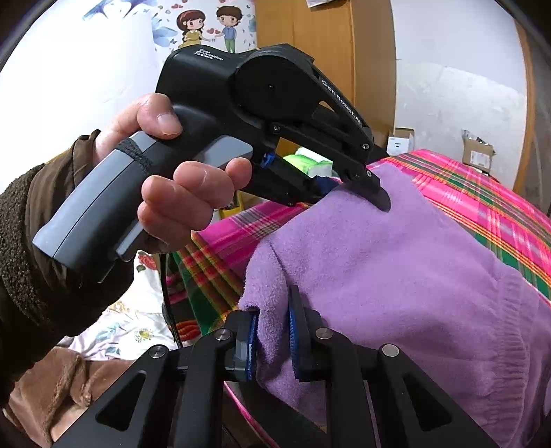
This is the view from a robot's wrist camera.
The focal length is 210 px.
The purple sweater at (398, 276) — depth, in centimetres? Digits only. 12.7
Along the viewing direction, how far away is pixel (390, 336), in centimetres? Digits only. 9.7
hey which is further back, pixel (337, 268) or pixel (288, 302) pixel (337, 268)
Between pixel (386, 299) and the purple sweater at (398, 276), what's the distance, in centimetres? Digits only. 2.2
